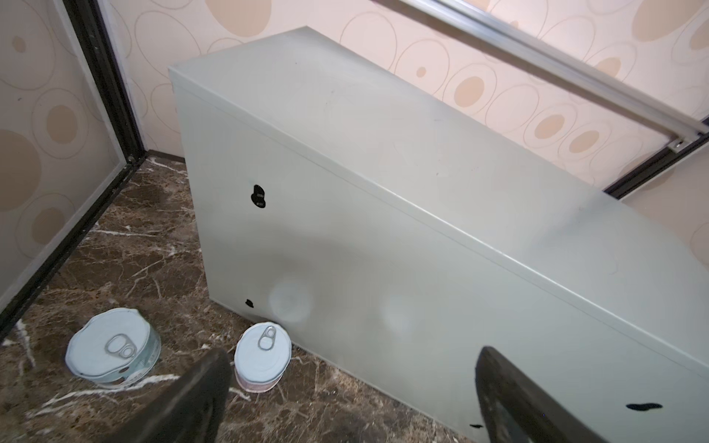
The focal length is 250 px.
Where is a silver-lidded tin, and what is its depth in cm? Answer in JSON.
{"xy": [114, 348], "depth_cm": 29.4}
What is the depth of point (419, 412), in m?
0.419
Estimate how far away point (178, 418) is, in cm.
6.8
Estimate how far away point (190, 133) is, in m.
0.196
